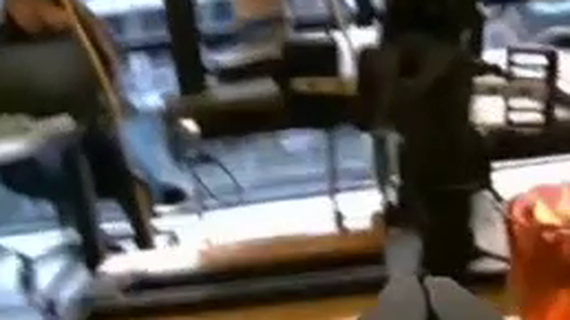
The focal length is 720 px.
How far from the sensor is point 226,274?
0.757 metres

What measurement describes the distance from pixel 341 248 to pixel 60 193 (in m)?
1.826

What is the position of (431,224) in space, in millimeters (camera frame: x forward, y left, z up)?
(664, -140, -61)

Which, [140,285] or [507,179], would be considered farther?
[507,179]

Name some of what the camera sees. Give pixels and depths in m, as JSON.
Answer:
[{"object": "person", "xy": [56, 65], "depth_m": 2.255}]

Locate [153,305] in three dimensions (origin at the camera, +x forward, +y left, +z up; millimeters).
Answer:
(725, 129, -146)

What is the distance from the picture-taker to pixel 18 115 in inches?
91.23

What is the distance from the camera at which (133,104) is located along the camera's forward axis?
2497mm

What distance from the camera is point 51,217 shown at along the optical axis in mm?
3244

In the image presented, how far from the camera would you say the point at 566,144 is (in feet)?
2.995

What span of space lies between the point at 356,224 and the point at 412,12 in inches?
13.52

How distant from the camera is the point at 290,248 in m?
0.800

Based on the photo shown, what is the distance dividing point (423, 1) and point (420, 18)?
1.4cm

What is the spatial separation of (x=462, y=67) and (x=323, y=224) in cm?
36.7

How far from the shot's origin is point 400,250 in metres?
0.721

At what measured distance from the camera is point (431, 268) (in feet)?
2.202
